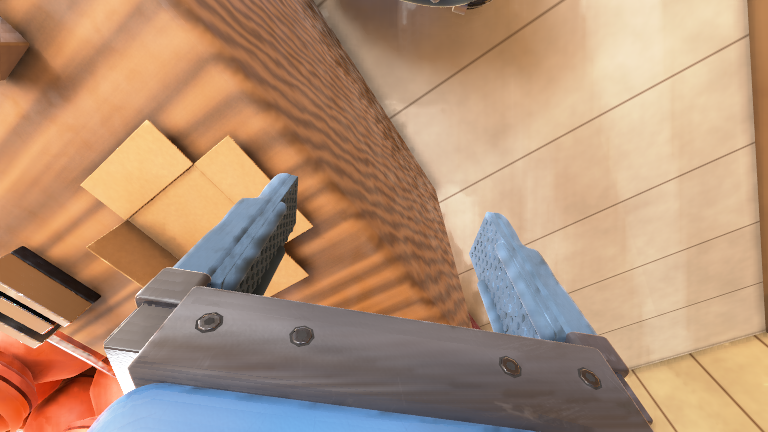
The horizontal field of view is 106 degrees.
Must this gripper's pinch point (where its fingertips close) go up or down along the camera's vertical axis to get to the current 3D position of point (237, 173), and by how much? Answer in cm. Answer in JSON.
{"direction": "up", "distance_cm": 5.0}

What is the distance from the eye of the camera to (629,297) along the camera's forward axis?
1.470 metres

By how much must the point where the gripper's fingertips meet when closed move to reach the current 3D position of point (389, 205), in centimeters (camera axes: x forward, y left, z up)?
(37.6, -0.7, 2.0)

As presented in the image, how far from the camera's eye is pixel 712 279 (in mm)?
1394

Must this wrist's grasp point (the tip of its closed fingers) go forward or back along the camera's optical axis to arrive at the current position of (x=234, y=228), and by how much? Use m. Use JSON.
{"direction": "back", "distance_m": 0.056}

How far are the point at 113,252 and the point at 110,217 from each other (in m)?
0.074

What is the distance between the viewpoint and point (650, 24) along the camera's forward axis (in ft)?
2.942

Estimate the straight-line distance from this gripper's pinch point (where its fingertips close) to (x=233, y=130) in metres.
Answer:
0.262

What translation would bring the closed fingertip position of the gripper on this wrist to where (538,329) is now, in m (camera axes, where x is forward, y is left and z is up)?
(-0.064, -0.044, -0.034)

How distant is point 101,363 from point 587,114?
2.057 m

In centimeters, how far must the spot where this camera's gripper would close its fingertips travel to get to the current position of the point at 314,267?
30.1

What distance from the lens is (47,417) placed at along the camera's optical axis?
1447 mm

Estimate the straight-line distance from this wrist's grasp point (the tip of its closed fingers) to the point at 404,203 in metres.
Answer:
0.481

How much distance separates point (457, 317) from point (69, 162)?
0.611 meters

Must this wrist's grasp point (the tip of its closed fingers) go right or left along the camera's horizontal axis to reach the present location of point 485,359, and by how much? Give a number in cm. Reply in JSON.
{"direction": "right", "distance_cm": 1.8}

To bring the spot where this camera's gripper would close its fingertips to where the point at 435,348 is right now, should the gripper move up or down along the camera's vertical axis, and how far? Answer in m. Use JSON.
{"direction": "down", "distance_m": 0.027}

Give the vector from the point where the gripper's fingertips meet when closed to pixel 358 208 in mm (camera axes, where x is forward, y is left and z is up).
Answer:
(245, 37, 11)

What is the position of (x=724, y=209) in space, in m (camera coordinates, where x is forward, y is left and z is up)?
(1.205, -1.391, 0.027)

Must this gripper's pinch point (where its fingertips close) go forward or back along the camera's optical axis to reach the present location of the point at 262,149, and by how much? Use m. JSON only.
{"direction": "forward", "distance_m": 0.185}

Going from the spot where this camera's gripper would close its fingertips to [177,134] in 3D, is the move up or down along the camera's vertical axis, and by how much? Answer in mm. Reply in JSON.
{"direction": "up", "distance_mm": 93}
